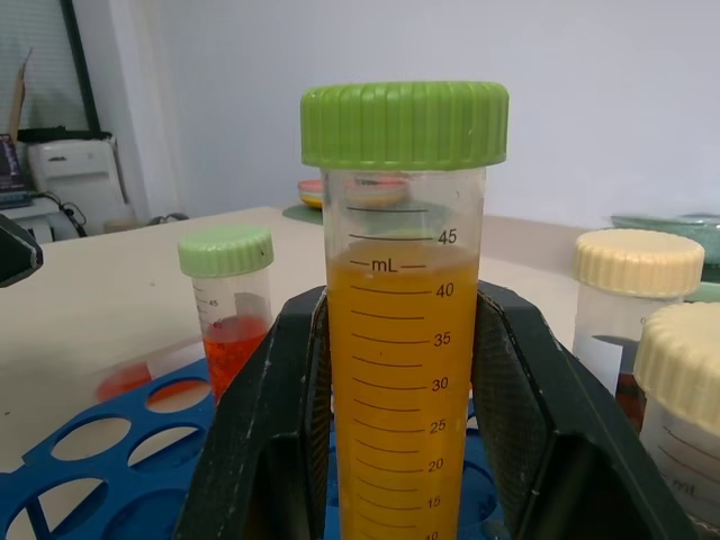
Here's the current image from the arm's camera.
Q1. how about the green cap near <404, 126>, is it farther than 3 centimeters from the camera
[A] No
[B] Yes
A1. B

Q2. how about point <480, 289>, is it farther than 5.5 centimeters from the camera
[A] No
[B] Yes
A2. B

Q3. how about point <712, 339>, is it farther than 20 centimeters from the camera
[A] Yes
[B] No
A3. B

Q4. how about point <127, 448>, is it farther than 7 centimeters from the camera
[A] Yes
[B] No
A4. A

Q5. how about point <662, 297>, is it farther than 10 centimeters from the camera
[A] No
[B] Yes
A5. B

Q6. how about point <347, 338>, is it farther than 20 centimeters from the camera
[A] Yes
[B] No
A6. B

